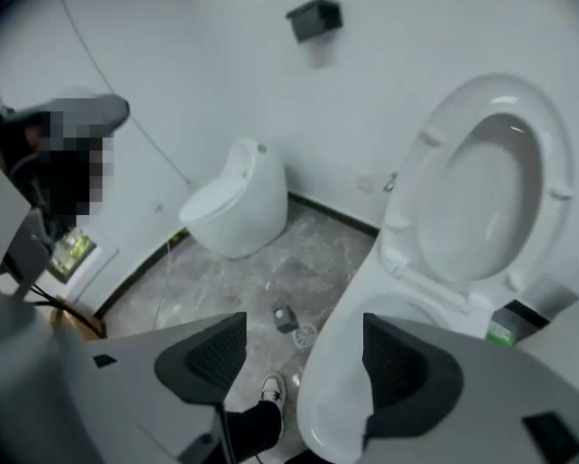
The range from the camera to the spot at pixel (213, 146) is 51.2 in.
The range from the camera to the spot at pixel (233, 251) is 40.1 in.
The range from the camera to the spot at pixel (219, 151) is 53.4 in.
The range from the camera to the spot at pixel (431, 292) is 11.7 in.
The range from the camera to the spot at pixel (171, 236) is 53.9 in.
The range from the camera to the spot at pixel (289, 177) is 47.7 in.
